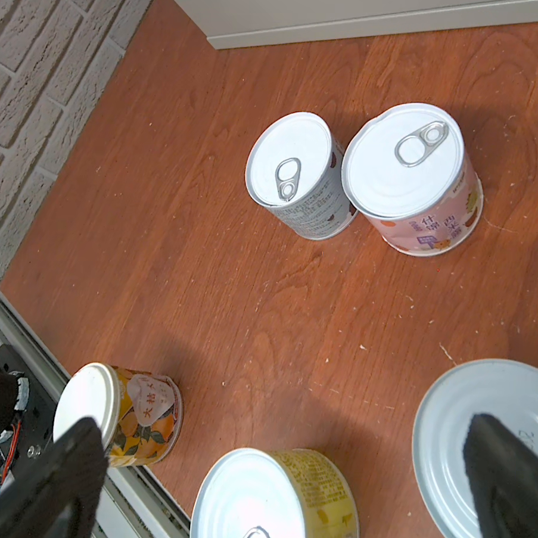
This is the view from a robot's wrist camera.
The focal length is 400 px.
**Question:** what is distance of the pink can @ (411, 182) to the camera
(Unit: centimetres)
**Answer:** 23.5 centimetres.

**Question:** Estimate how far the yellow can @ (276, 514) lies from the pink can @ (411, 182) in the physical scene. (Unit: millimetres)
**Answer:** 181 millimetres.

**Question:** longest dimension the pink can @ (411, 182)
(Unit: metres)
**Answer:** 0.093 metres.

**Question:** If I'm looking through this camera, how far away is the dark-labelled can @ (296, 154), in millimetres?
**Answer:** 297 millimetres.

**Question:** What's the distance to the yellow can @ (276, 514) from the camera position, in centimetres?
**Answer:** 20.4 centimetres.

